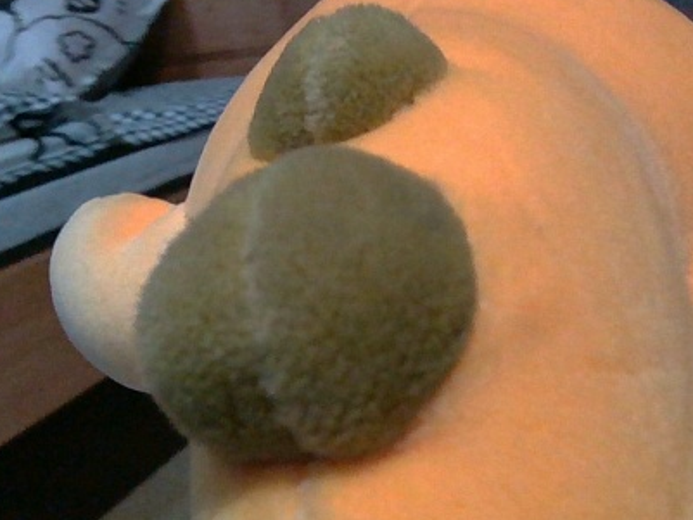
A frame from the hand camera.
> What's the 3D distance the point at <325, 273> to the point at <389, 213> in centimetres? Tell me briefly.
About 1.0 cm apart.
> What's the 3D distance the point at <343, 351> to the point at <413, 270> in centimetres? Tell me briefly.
About 1.1 cm apart.
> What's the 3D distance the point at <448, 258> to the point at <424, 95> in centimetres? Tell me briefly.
About 1.9 cm apart.
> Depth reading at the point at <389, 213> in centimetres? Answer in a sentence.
It's about 6.9 cm away.
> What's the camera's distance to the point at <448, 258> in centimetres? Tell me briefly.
Approximately 7.0 cm.
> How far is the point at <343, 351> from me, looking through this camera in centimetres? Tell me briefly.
Roughly 6.3 cm from the viewpoint.
